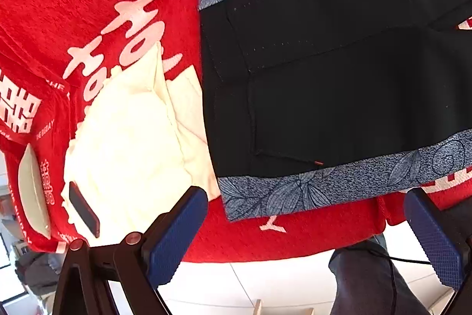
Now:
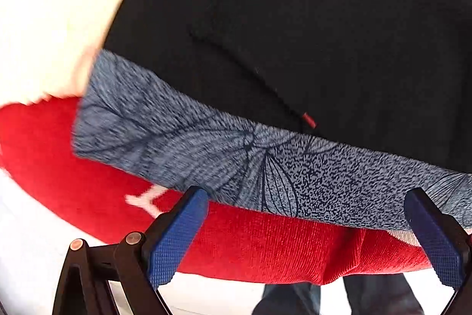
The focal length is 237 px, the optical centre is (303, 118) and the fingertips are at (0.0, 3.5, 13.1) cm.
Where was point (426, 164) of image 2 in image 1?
[386, 156]
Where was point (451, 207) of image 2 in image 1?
[415, 170]
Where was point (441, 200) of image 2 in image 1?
[406, 170]
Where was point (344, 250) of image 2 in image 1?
[377, 210]
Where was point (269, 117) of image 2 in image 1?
[302, 169]
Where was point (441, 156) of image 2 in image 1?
[397, 145]
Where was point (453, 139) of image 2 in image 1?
[402, 130]
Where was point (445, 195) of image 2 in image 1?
[407, 166]
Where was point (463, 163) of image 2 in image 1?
[415, 142]
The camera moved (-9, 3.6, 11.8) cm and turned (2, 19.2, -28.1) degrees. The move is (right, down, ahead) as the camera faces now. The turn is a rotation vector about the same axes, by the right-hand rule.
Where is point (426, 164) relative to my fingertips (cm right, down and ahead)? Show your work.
Same point in image 1: (386, 156)
Lens distortion: large, but it has little effect on this depth
Corrected for the turn = (386, 156) rotated by (-2, -19.2, 28.1) degrees = (279, 177)
Disparity in x = 279 - 426 = -147 px
Pixels from centre = 279 - 303 = -24 px
Depth = (focal length · move right - pixels from centre · move ahead) / disparity = (237 · (-9) - (-24) · 11.8) / (-147) = (-2133 - (-283.2)) / (-147) = -1849.8 / (-147) = 12.6 cm
Right of the camera ≈ 7.3 cm
Down from the camera ≈ 2.8 cm
Offset = (right, down, depth) - fingertips = (7.3, 2.8, 12.6) - (0.0, 3.5, 13.1) = (7.3, -0.7, -0.5) cm
Between the fingers? no
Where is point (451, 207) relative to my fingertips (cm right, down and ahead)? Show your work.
Same point in image 1: (415, 170)
Lens distortion: too large to triangulate
Depth ≈ 12.0 cm
Right of the camera ≈ 9.3 cm
Down from the camera ≈ 5.6 cm
Offset = (right, down, depth) - fingertips = (9.3, 5.6, 12.0) - (0.0, 3.5, 13.1) = (9.3, 2.1, -1.1) cm
Between the fingers? no
